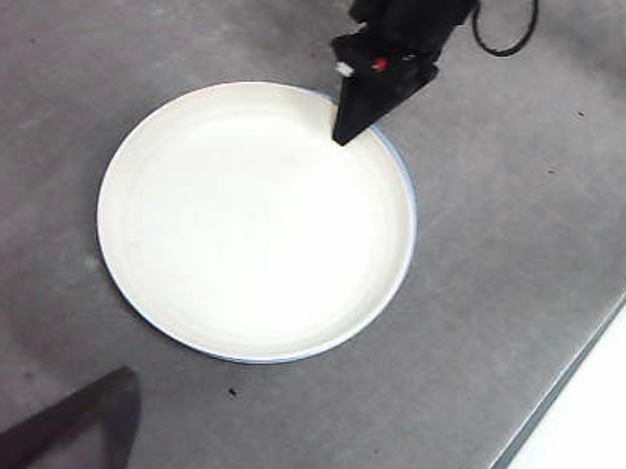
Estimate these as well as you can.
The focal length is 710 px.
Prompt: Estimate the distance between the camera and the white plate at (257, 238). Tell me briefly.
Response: Looks like 51.5 cm.

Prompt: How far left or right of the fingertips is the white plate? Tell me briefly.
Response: Probably 10.9 cm to the left.

